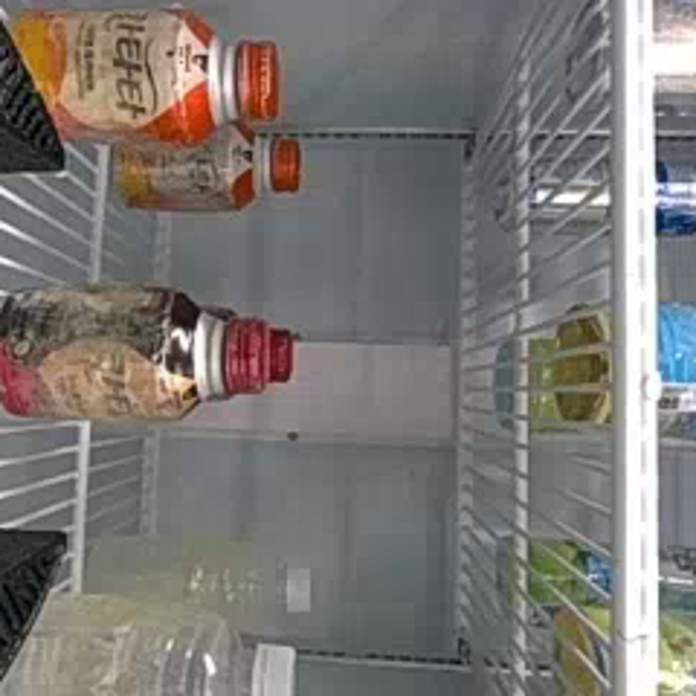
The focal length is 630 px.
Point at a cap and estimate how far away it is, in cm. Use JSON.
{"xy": [259, 76], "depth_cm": 30.6}
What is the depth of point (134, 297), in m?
0.30
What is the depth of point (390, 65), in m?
0.46
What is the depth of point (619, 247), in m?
0.24
